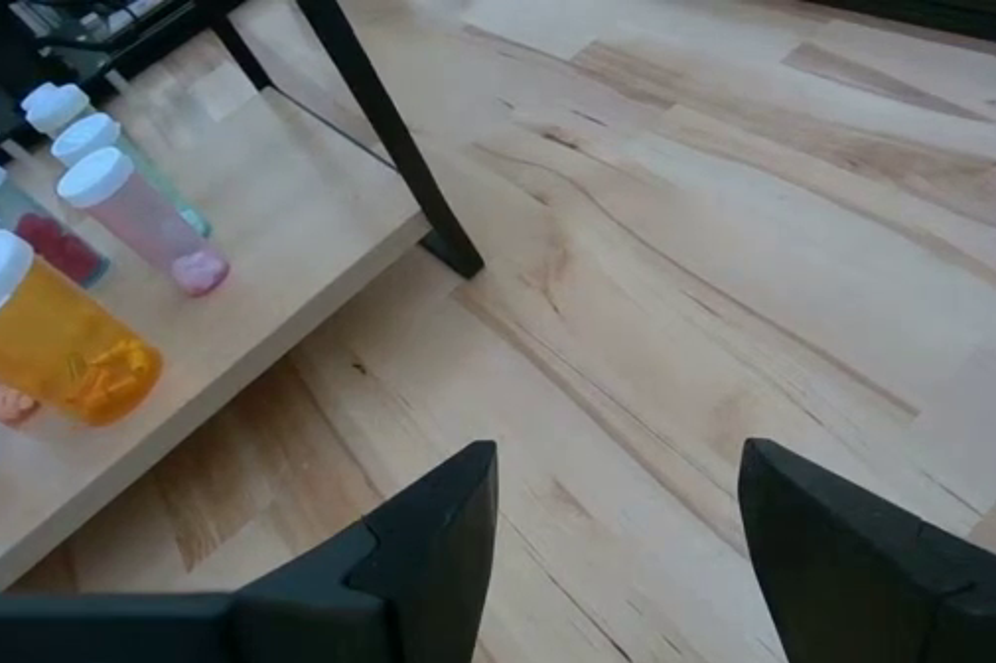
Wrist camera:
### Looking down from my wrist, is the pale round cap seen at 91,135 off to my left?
Yes.

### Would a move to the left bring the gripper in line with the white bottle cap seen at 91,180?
Yes.

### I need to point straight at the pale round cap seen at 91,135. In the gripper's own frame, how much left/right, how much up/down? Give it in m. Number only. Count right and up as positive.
[-0.199, 0.049]

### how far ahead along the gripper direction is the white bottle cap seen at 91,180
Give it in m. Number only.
0.147

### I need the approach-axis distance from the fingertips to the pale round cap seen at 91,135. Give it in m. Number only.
0.178

